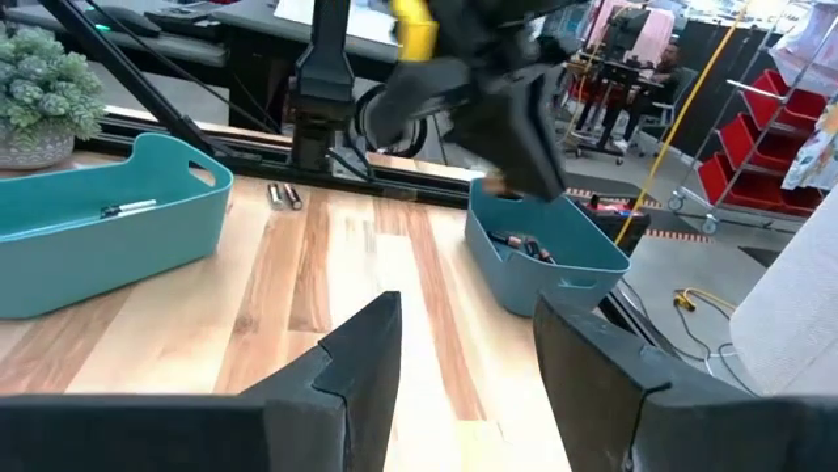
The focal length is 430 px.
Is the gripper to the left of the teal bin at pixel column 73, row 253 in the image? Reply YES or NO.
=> NO
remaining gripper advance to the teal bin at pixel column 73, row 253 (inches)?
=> 7.0
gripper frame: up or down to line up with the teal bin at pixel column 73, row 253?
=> down
